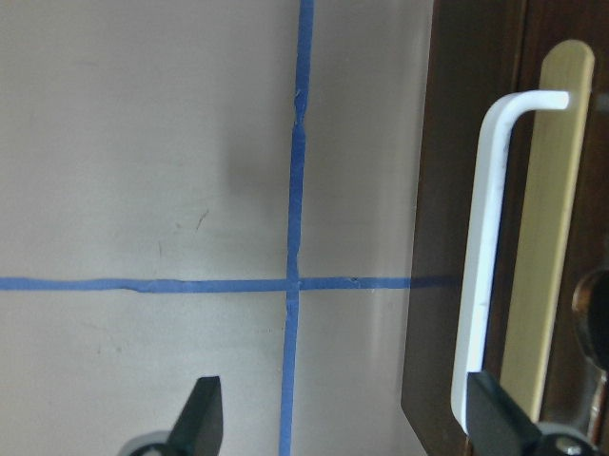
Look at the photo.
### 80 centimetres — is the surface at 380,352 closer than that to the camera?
Yep.

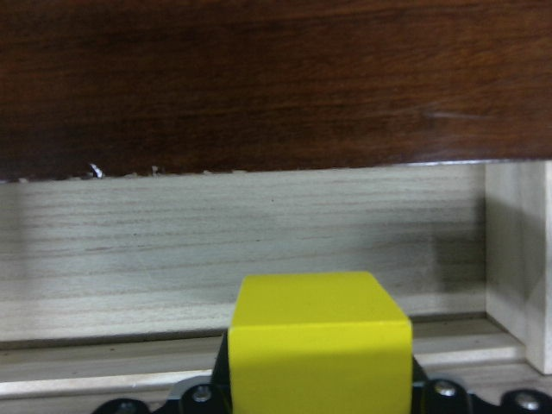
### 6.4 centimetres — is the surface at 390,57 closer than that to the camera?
Nope.

